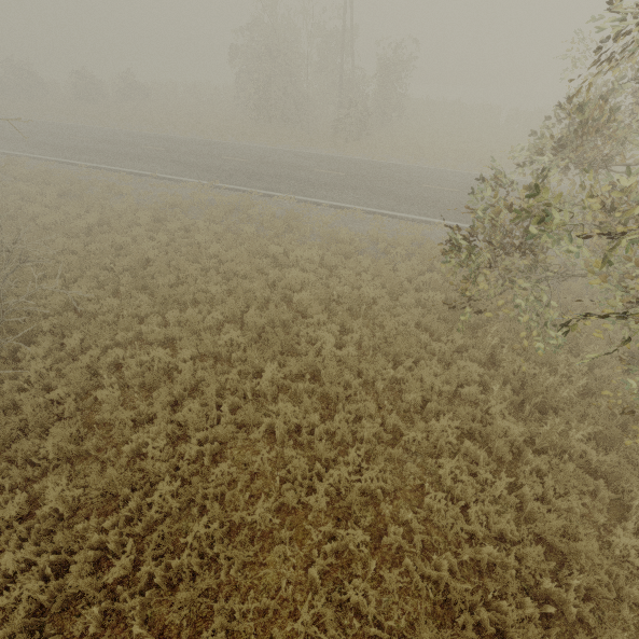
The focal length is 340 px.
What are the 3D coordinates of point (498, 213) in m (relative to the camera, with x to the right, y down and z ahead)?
(3.32, -1.95, 6.30)

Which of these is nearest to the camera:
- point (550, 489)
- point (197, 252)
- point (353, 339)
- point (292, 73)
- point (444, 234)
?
point (550, 489)

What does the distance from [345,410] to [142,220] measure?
11.5 metres

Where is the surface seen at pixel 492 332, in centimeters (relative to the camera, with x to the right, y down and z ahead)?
(447, 33, 874)

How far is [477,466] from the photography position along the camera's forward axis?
6.63 m

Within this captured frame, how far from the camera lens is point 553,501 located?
5922mm

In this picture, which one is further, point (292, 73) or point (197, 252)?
point (292, 73)

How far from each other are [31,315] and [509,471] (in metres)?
12.3

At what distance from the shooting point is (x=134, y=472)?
6.59 metres

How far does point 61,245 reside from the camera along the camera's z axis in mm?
12206

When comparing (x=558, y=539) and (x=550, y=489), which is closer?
(x=558, y=539)

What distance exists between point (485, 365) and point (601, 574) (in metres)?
4.53

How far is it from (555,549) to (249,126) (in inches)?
1168

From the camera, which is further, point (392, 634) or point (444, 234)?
point (444, 234)

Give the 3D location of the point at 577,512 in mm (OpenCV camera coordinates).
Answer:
(4465, 3340, 5829)

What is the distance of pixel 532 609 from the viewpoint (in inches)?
186

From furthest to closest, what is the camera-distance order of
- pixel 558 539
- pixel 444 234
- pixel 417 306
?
pixel 444 234 > pixel 417 306 > pixel 558 539

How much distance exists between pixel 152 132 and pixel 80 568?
92.1 feet

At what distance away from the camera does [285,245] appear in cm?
1277

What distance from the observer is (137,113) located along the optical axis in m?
29.8

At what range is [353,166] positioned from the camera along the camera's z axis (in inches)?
766

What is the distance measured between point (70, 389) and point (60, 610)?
413 centimetres
